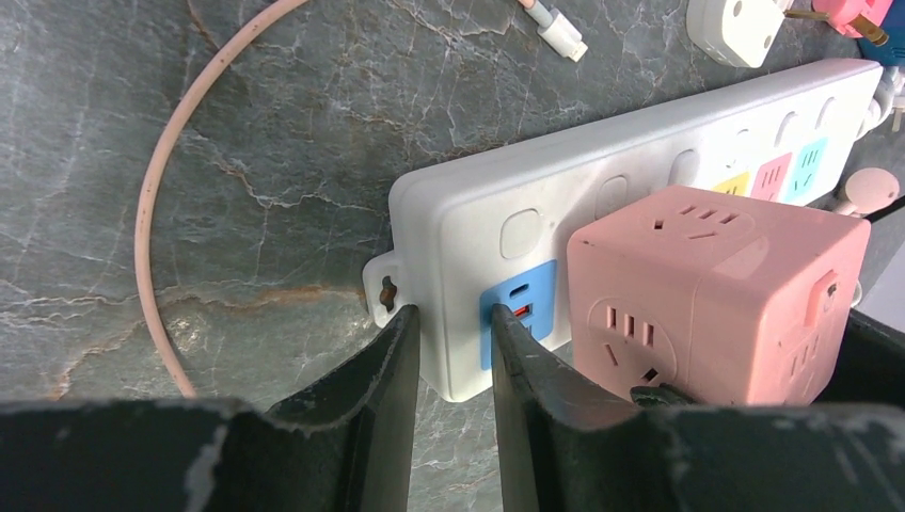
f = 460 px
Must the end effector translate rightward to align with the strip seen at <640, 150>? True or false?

True.

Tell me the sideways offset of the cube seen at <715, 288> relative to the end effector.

About 0.062 metres to the right.

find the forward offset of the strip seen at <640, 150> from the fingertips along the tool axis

0.049 metres along the approach axis.

